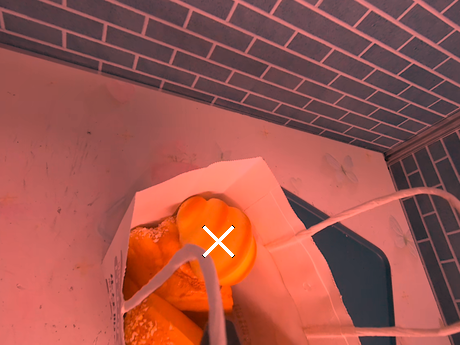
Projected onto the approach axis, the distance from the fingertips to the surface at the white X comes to 4.4 inches.
